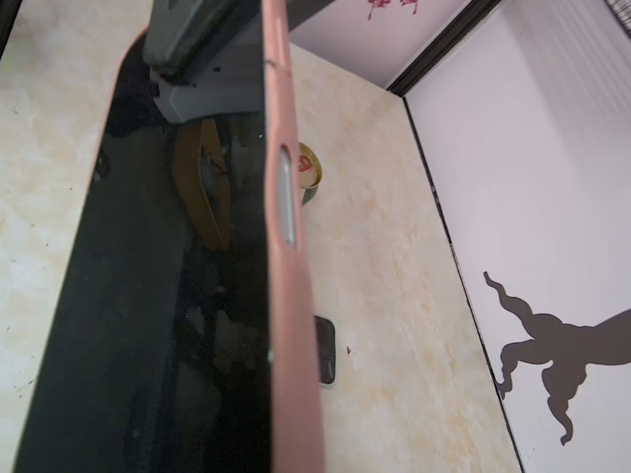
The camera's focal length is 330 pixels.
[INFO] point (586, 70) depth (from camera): 0.59 metres
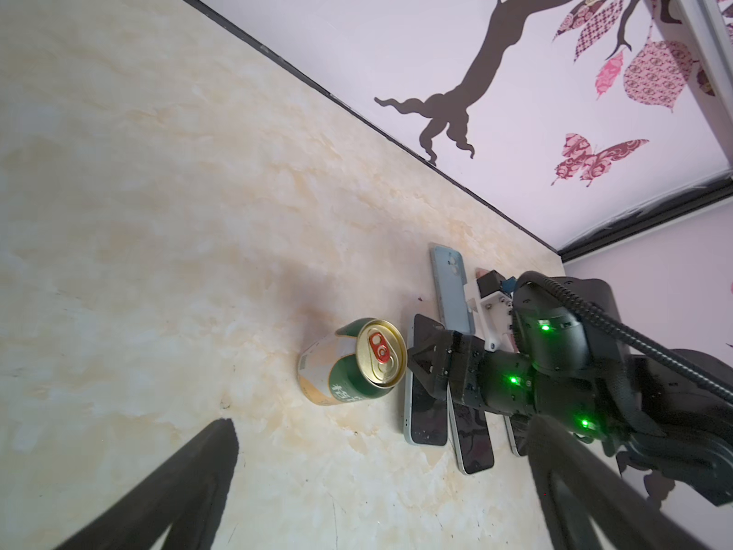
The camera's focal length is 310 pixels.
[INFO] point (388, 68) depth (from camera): 0.52 metres
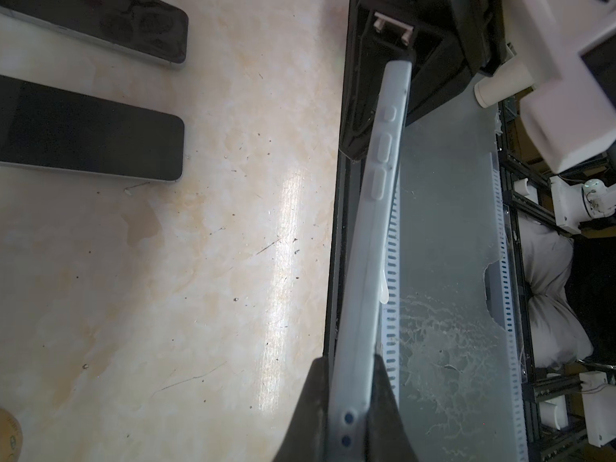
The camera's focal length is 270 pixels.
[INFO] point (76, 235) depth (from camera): 0.26 metres
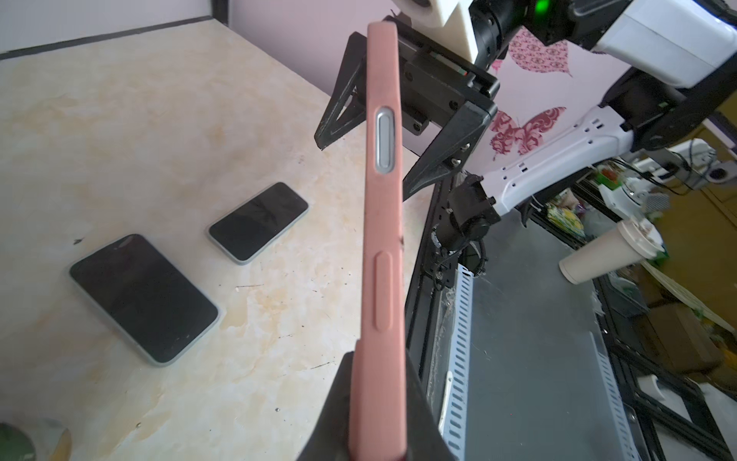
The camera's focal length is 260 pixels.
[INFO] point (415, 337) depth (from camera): 0.41 metres
